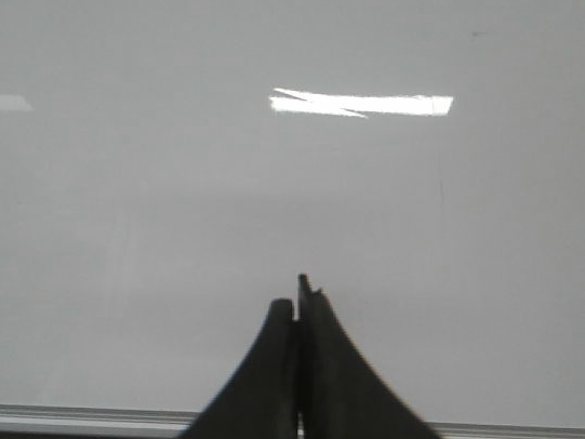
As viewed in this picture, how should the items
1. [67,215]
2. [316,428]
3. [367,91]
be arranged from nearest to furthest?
[316,428] → [367,91] → [67,215]

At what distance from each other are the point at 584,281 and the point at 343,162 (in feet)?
0.545

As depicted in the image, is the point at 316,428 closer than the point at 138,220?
Yes

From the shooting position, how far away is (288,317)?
0.102 meters

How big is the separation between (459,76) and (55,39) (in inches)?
9.97

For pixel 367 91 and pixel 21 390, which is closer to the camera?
pixel 367 91

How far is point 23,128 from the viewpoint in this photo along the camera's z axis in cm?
34.3

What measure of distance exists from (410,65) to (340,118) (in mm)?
53

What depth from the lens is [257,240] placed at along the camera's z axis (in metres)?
0.345

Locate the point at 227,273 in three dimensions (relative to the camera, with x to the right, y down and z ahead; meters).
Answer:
(-0.042, 0.035, 0.350)

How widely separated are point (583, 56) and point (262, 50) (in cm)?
19.3

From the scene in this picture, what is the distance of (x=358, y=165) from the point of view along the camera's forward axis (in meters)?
0.334

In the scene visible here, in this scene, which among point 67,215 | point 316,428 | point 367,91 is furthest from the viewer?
point 67,215

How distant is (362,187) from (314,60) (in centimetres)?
8.5

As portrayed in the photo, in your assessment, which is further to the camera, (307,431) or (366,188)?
(366,188)

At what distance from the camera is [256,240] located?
13.59 inches

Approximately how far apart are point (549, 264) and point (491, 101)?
4.24 inches

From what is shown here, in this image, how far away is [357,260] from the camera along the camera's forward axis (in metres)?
0.343

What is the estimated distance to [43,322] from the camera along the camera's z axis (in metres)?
0.362

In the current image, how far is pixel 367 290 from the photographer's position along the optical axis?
345mm

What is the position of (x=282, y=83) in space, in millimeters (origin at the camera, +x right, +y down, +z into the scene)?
(-6, -85, 329)

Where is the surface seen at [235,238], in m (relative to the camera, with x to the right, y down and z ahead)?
(-0.037, 0.012, 0.346)

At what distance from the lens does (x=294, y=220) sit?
13.44 inches
